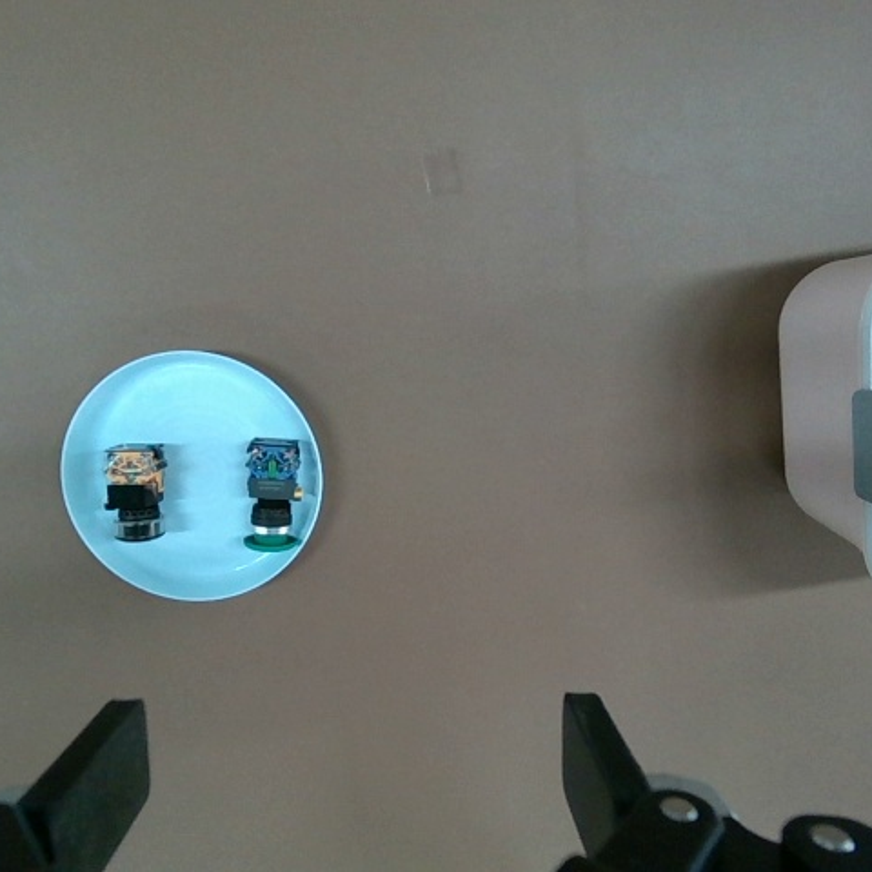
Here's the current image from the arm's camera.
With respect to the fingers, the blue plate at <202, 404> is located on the left.
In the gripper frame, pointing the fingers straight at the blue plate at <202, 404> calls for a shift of 0.136 m to the left and 0.060 m up.
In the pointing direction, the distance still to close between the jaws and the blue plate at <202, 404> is 0.350 m.
